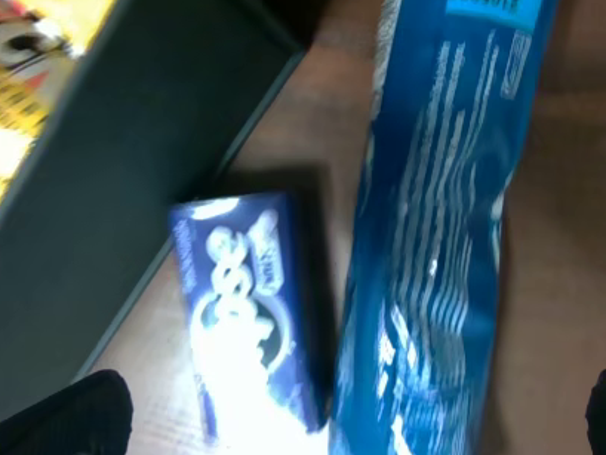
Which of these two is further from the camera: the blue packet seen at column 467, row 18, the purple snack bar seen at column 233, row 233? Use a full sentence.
Measured from the camera, the farther of the blue packet seen at column 467, row 18 and the purple snack bar seen at column 233, row 233 is the purple snack bar.
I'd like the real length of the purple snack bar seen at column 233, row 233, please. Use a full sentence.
Based on the photo, the length of the purple snack bar seen at column 233, row 233 is estimated at 7.2 cm.
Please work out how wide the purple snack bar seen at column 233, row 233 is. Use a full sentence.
The width across the purple snack bar seen at column 233, row 233 works out to 3.6 cm.
